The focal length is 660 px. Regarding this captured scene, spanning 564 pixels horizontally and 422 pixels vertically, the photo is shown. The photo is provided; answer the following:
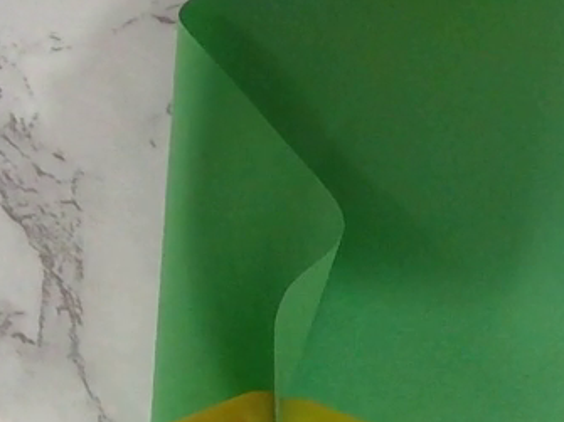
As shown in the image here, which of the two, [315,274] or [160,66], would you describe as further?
[160,66]

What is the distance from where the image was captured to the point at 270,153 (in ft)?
0.329

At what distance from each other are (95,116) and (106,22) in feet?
0.066

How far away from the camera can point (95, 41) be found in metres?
0.131

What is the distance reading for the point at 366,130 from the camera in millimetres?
102

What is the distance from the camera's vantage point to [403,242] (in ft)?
0.323

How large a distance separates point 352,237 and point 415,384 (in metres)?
0.023

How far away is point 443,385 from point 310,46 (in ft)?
0.183

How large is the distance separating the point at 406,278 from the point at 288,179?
2.3cm

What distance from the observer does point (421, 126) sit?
100mm

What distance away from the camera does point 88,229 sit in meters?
0.123

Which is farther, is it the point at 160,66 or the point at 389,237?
the point at 160,66

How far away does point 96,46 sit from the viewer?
131 mm

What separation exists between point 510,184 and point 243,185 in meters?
0.039

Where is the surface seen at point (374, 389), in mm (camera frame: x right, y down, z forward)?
(13, 26, 98)

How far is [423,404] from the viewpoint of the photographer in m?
0.097

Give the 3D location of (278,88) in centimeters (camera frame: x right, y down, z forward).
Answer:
(-0.1, -2.0, 10.7)

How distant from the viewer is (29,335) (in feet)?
0.397

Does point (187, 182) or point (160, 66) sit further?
point (160, 66)

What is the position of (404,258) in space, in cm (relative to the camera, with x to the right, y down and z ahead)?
(1.8, 0.7, 9.8)
